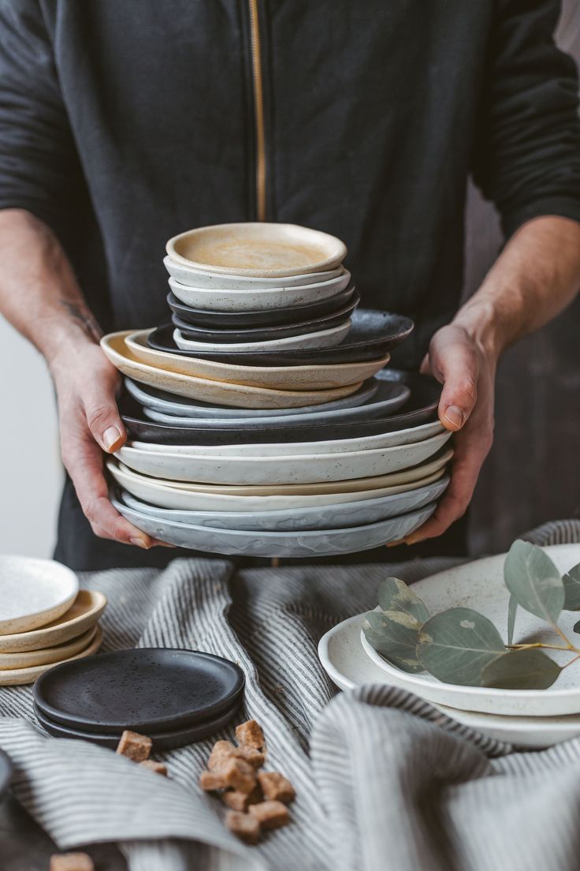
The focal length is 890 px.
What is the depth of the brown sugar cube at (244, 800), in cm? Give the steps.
Opposite edges: (222, 801), (262, 798)
Actual size: about 2.7 cm
Size in the image = sqrt((262 - 222)^2 + (801 - 798)^2) = 40 px
Depth = focal length * actual size / size in the image = 890 * 2.7 / 40 = 60.1 cm
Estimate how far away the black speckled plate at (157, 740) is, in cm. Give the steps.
Opposite edges: (36, 718), (235, 718)
Actual size: about 14.9 cm
Size in the image = 235 - 36 = 199 px
Depth = focal length * actual size / size in the image = 890 * 14.9 / 199 = 66.6 cm
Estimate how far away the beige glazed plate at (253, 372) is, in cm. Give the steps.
Opposite edges: (124, 342), (381, 369)
Actual size: about 21.8 cm
Size in the image = sqrt((381 - 124)^2 + (369 - 342)^2) = 258 px
Depth = focal length * actual size / size in the image = 890 * 21.8 / 258 = 75.2 cm
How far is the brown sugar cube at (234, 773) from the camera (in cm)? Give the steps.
Opposite edges: (218, 774), (255, 774)
Actual size: about 2.5 cm
Size in the image = 255 - 218 = 37 px
Depth = focal length * actual size / size in the image = 890 * 2.5 / 37 = 60.1 cm
